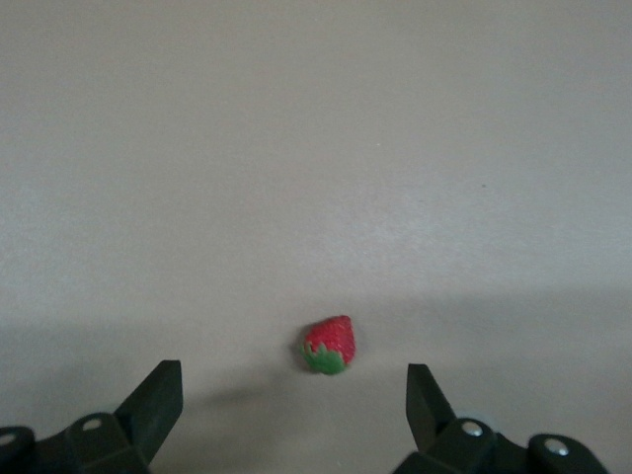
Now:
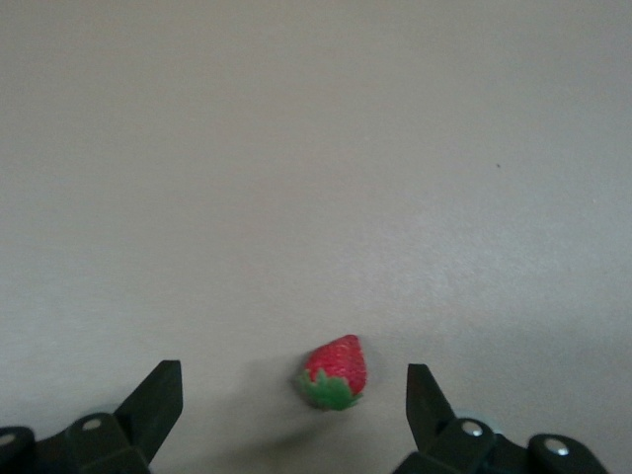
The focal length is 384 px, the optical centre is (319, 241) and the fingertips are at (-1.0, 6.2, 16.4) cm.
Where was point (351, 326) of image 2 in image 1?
[345, 305]
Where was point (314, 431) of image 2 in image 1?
[311, 392]
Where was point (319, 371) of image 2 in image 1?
[318, 345]
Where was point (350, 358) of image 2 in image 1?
[345, 336]
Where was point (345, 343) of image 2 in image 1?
[341, 323]
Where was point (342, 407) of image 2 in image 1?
[335, 373]
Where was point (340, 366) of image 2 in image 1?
[337, 343]
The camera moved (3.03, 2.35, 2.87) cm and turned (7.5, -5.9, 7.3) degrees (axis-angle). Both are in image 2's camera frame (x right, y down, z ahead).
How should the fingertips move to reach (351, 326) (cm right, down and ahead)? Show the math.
In image 1: (345, 305)
Lens distortion: small
Corrected for the turn = (345, 305) rotated by (-7.5, 5.9, -7.3) degrees = (398, 353)
Parallax in x = 398 - 351 = 47 px
Pixels from centre = 398 - 319 = 79 px
Depth = (focal length * move right - pixels from centre * move ahead) / parallax = (384 * 3.03 - 79 * 2.87) / 47 = (1163.52 - 226.73) / 47 = 936.79 / 47 = 19.9 cm
Right of the camera = (x - centre x) * depth / focal length = (351 - 319) * 19.9 / 384 = 1.7 cm
Down from the camera = (y - centre y) * depth / focal length = (326 - 241) * 19.9 / 384 = 4.4 cm
Offset = (right, down, depth) - fingertips = (1.7, 4.4, 19.9) - (-1.0, 6.2, 16.4) = (2.7, -1.8, 3.5) cm
Between the fingers? no
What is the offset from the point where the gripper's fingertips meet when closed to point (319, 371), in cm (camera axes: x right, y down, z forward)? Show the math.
In image 1: (318, 345)
Lens distortion: small
Corrected for the turn = (318, 345) rotated by (-7.5, 5.9, -7.3) degrees = (376, 399)
Parallax in x = 376 - 319 = 57 px
Pixels from centre = 376 - 319 = 57 px
Depth = (focal length * move right - pixels from centre * move ahead) / parallax = (384 * 3.03 - 57 * 2.87) / 57 = (1163.52 - 163.59) / 57 = 999.93 / 57 = 17.5 cm
Right of the camera = (x - centre x) * depth / focal length = (319 - 319) * 17.5 / 384 = 0.0 cm
Down from the camera = (y - centre y) * depth / focal length = (371 - 241) * 17.5 / 384 = 5.9 cm
Offset = (right, down, depth) - fingertips = (0.0, 5.9, 17.5) - (-1.0, 6.2, 16.4) = (1.0, -0.3, 1.1) cm
Between the fingers? maybe
